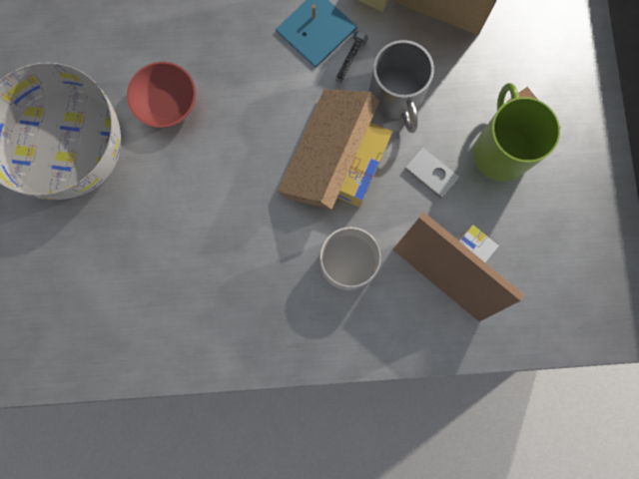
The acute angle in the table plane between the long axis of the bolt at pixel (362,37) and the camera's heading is 27°.
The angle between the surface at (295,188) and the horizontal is 40°.
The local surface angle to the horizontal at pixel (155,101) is 0°.
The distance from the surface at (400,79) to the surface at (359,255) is 11 inches.
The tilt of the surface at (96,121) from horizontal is 0°.
